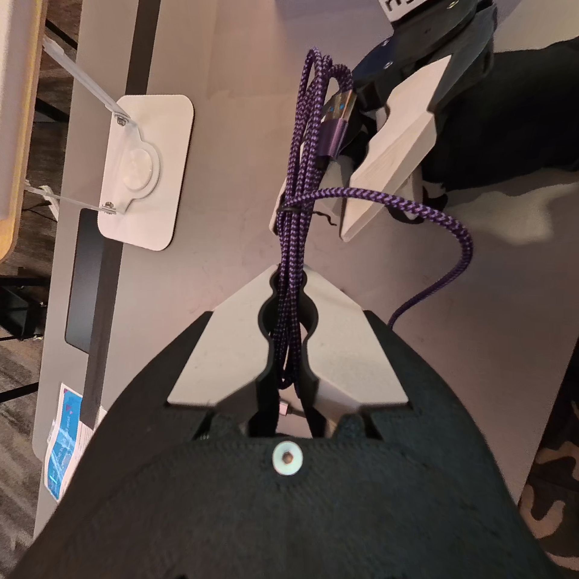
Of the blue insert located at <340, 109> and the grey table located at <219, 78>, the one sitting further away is the grey table.
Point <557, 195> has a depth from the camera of 21.5 cm.
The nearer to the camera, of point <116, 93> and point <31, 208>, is point <116, 93>.
